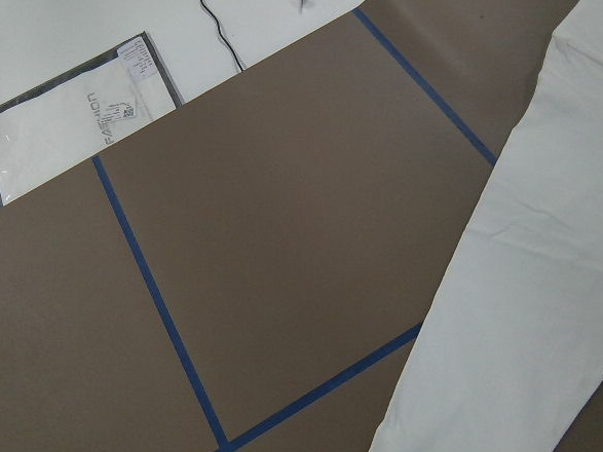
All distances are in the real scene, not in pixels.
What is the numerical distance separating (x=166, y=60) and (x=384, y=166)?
45.8 centimetres

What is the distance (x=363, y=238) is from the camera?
0.526 metres

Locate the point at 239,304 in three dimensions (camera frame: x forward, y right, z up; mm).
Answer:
(517, -67, -85)

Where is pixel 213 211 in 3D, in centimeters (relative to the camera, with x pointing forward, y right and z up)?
(56.5, -10.5, 1.8)

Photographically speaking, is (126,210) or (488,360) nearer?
(488,360)

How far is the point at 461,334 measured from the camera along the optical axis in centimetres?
47.3

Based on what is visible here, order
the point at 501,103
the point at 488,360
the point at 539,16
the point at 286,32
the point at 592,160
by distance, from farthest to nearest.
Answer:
1. the point at 286,32
2. the point at 539,16
3. the point at 501,103
4. the point at 592,160
5. the point at 488,360

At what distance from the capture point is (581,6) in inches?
23.68

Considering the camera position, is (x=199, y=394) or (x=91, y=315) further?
(x=91, y=315)

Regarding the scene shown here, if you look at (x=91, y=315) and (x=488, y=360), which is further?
(x=91, y=315)

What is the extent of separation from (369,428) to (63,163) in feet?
1.988

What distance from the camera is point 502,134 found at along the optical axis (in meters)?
0.550

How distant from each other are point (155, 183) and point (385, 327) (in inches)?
12.83

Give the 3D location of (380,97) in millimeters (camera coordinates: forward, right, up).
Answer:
(594, 98, 160)

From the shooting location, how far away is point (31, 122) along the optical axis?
0.795 m

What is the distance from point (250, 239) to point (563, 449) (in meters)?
0.364

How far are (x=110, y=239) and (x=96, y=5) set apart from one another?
1.784 ft

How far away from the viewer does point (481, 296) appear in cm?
48.4

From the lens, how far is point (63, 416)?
19.56 inches

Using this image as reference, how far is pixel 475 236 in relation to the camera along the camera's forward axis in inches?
20.01

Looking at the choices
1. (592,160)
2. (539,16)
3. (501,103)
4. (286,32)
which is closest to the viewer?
(592,160)

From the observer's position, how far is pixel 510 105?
0.563 metres

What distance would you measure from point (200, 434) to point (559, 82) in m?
0.558
